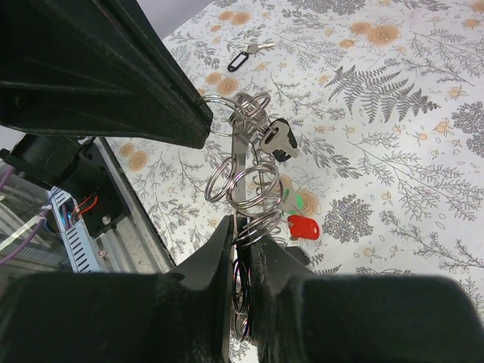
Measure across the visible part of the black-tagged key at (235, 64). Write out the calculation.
True size ≈ 4.7 cm
Edge pixels: (229, 71), (246, 53)
Apparent size = √((246 - 229)² + (71 - 53)²) = 25 px
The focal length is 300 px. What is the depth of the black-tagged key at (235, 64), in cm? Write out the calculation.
Distance from the camera = focal length × true size / apparent size = 300 × 4.7 / 25 = 56.4 cm
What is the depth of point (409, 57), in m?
0.433
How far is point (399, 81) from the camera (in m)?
0.420
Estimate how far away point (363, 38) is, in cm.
47.4
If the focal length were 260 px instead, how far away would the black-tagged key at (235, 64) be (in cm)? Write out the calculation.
Distance from the camera = focal length × true size / apparent size = 260 × 4.7 / 25 = 48.9 cm
